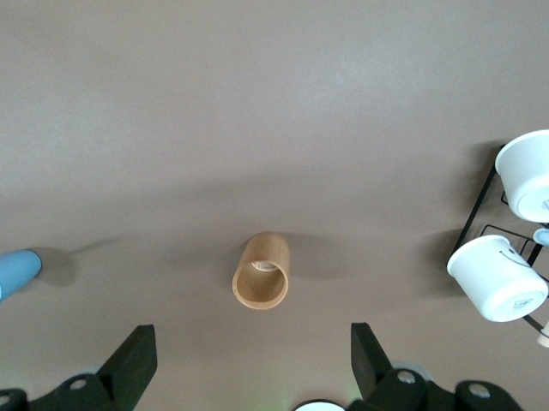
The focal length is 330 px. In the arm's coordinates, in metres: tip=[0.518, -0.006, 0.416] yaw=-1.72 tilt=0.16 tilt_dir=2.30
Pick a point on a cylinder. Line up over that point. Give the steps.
Cylinder: pixel (260, 280)
Spot straight below the gripper: (291, 184)
Gap right in the picture: about -0.051 m
Gap up in the picture: about -0.153 m
Picture right, in the arm's axes = (cos(yaw), sin(yaw)) = (cos(-1.72), sin(-1.72)) = (-0.149, -0.989)
Picture up, in the arm's axes = (-sin(yaw), cos(yaw)) = (0.989, -0.149)
Move = gap right * picture right + gap up * picture up = -0.051 * (-0.149, -0.989) + (-0.153) * (0.989, -0.149) = (-0.144, 0.073) m
New position = tip + move = (0.518, -0.006) + (-0.144, 0.073) = (0.374, 0.067) m
Distance to move = sqrt((-0.144)^2 + 0.073^2) = 0.161 m
Lined up already (within 0.02 m)? 0.161 >= 0.02, so no
